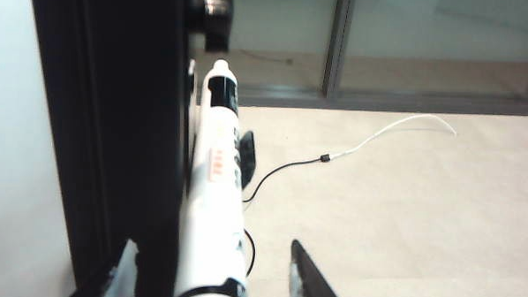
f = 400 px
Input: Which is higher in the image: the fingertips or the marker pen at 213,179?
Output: In the image, the marker pen at 213,179 appears higher than the fingertips.
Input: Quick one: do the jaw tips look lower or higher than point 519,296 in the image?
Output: In the image, the jaw tips appear higher than point 519,296.
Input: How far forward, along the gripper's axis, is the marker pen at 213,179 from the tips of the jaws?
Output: That'd be 1.8 centimeters.
